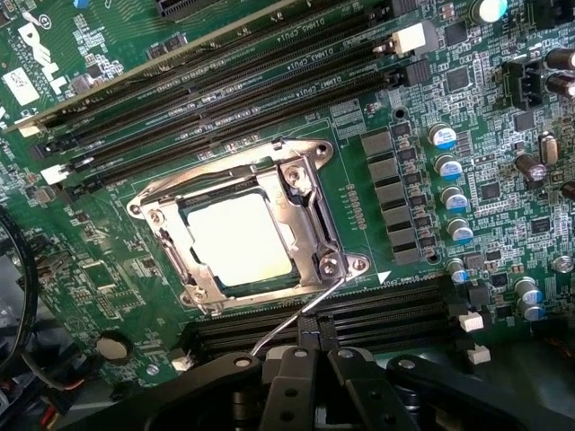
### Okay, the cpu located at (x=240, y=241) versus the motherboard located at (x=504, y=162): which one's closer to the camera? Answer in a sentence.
Of the cpu located at (x=240, y=241) and the motherboard located at (x=504, y=162), the lower depth value goes to the motherboard.

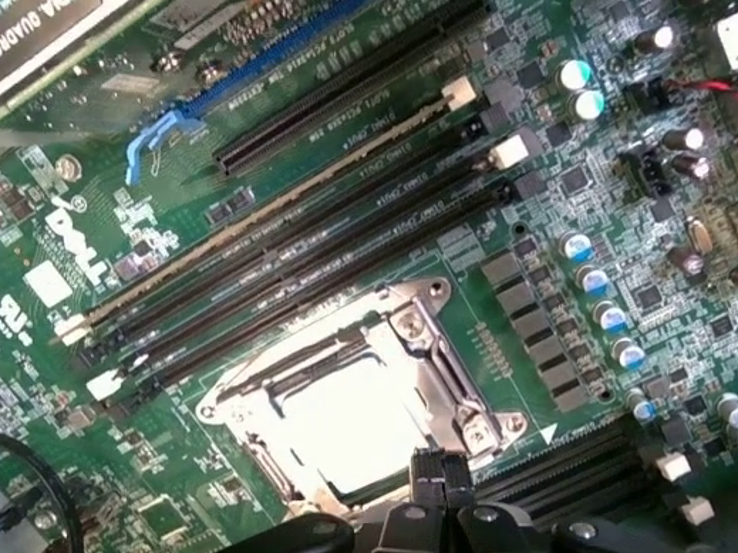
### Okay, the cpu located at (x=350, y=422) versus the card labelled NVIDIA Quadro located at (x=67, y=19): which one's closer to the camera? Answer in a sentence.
Of the cpu located at (x=350, y=422) and the card labelled NVIDIA Quadro located at (x=67, y=19), the lower depth value goes to the card labelled NVIDIA Quadro.

